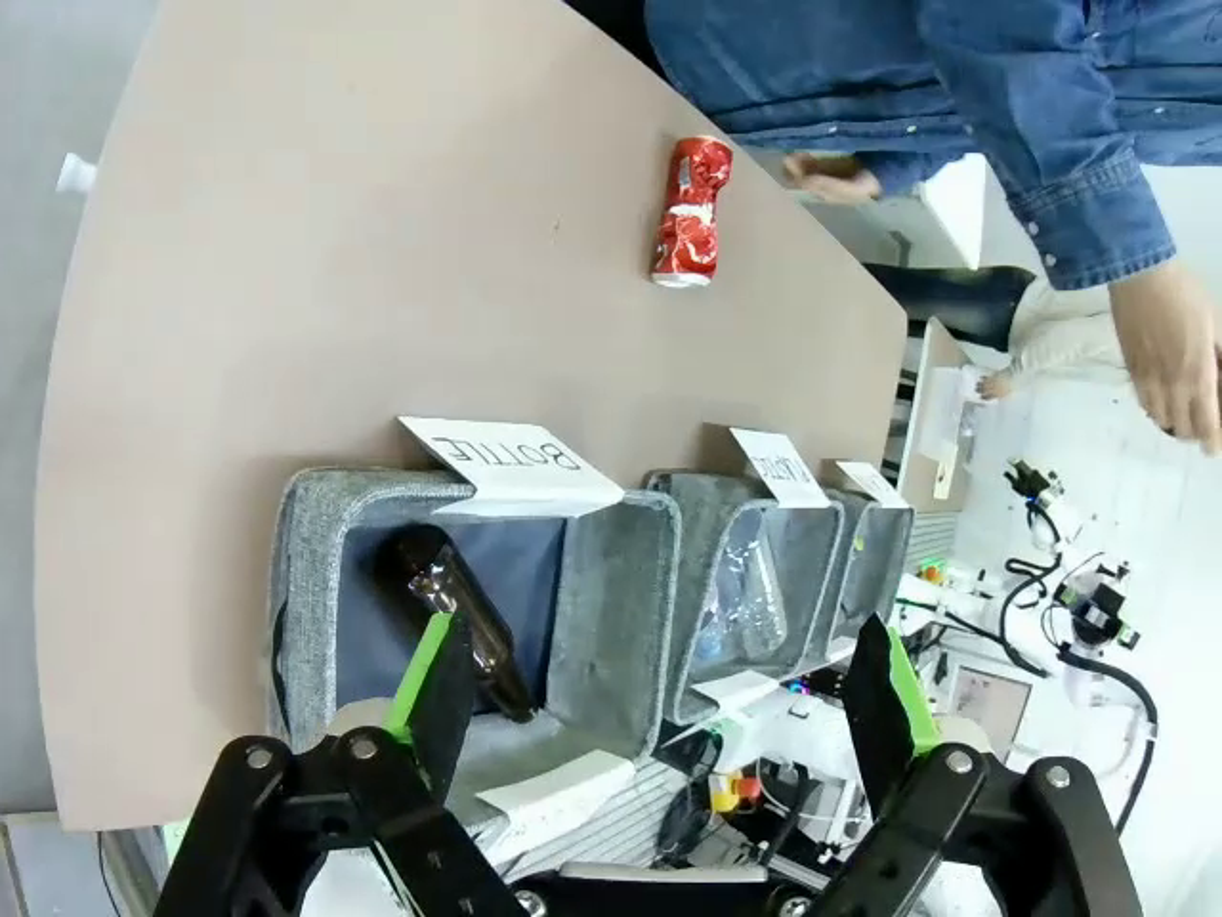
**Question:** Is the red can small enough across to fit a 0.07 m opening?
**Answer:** Yes.

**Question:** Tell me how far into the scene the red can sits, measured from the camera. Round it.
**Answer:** 0.55 m.

